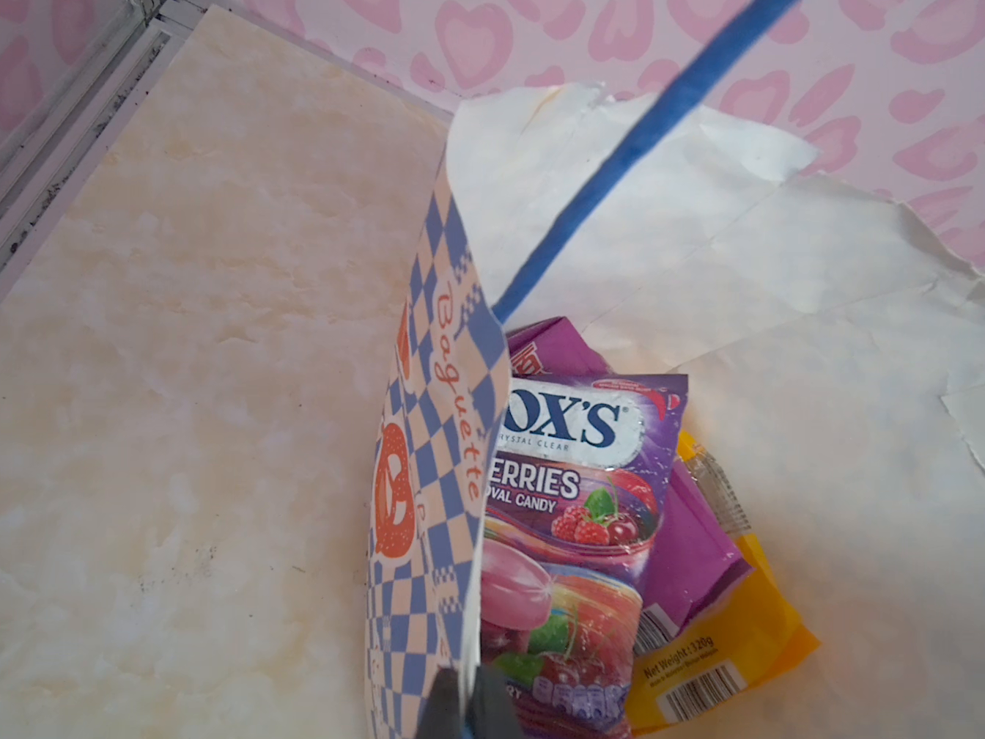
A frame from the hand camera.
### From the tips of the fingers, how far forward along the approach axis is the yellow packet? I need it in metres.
About 0.116 meters.

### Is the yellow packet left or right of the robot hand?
Right.

